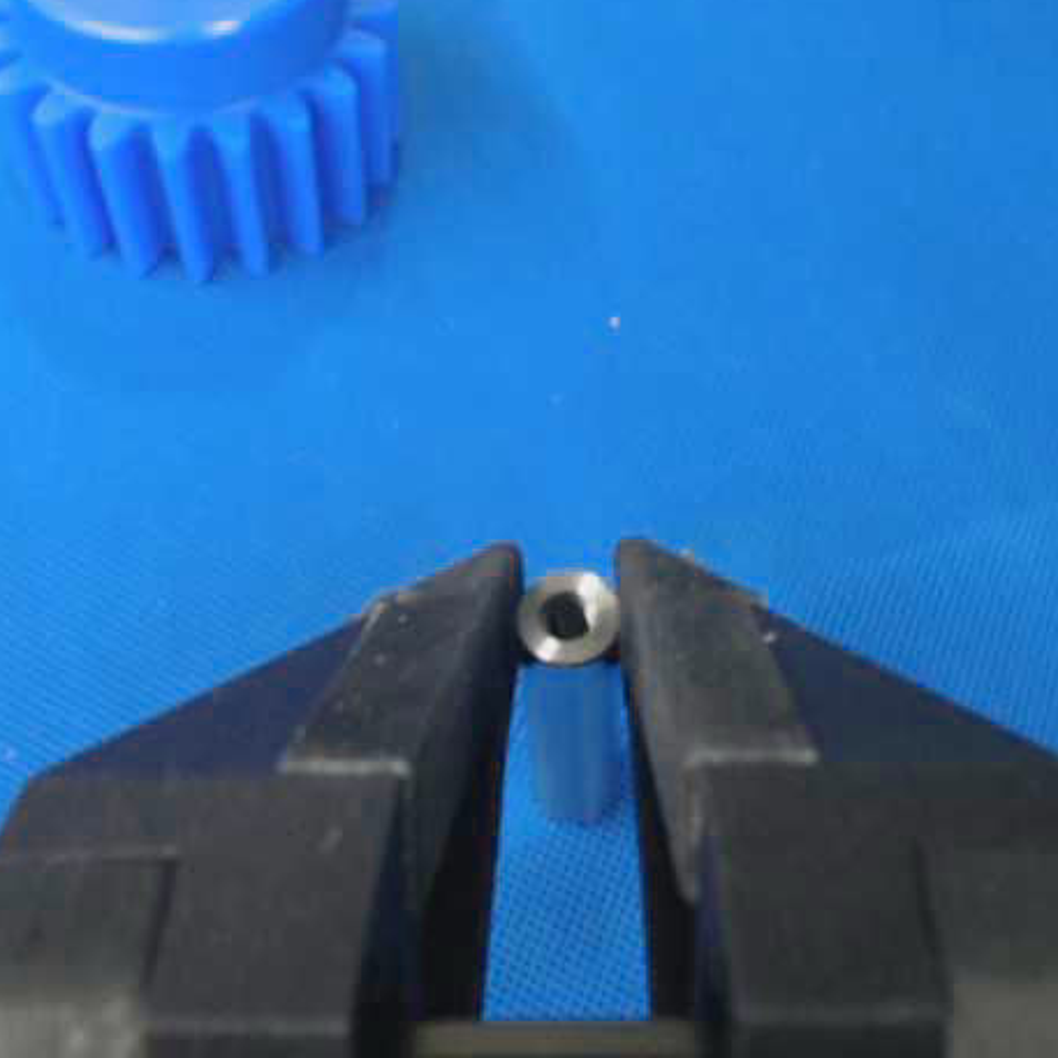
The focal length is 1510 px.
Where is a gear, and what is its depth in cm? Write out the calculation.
Position in the image: (195, 98)
Opposite edges: (3, 113), (399, 113)
Span in pixels = 399 − 3 = 396 px
Physical span ≈ 6.0 cm
Depth = focal length × physical span ÷ span in pixels = 1510 × 6.0 ÷ 396 = 22.9 cm
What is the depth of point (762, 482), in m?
0.23
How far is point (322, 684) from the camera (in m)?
0.10
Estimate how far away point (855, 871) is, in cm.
7.7
